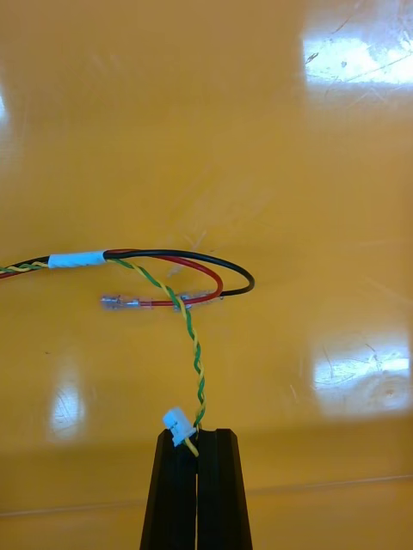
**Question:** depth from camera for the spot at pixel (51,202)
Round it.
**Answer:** 5 inches

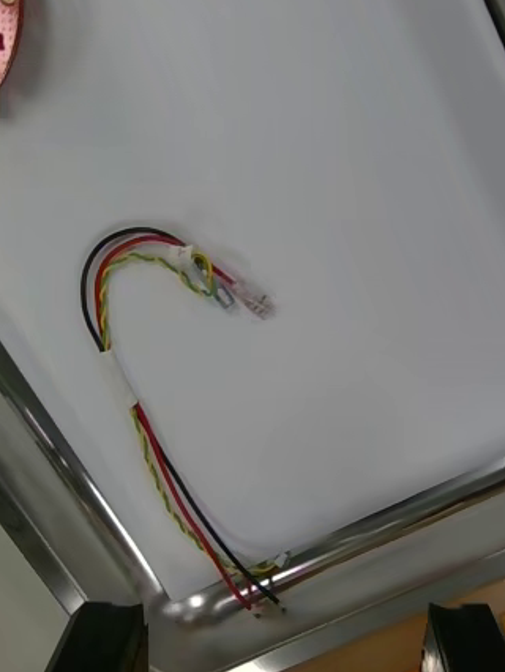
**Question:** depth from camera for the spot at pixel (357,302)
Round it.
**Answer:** 9 inches

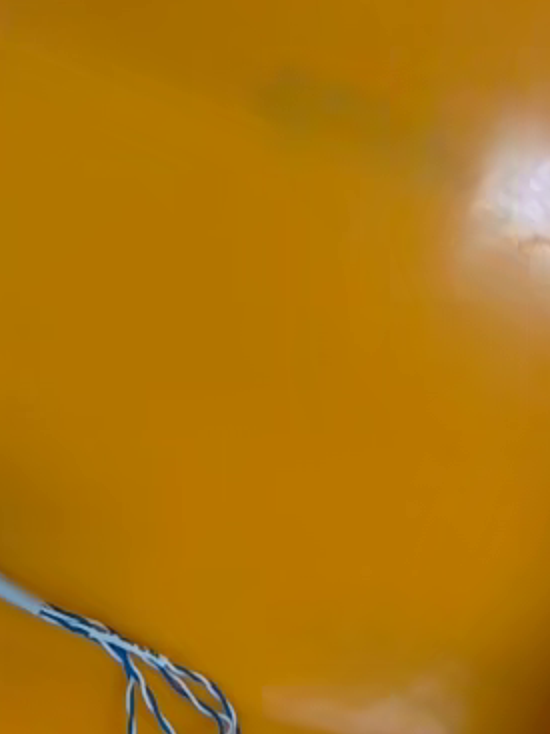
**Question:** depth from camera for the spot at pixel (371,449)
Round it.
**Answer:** 8 inches

